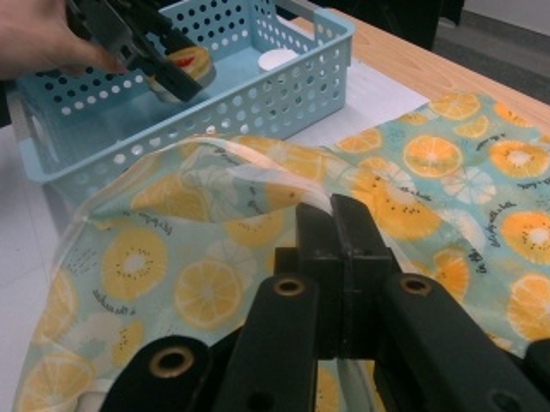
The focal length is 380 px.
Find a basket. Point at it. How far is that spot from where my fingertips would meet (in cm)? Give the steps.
Where the fingertips would meet: pixel (324, 227), depth: about 11.2 cm
Basket: pixel (91, 121), depth: about 43.7 cm
Ahead = object depth - fingertip depth = 43.7 - 11.2 = 32.5 cm
Right of the fingertips: about -24.7 cm
Down from the fingertips: about -10.6 cm
Total distance = sqrt(ahead^2 + right^2 + down^2) = sqrt(32.5^2 + (-24.7)^2 + (-10.6)^2) = 42.2 cm
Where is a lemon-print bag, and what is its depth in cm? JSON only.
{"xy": [509, 218], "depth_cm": 27.9}
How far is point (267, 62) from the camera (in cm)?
36.3
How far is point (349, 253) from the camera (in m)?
0.08
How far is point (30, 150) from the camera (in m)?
0.28
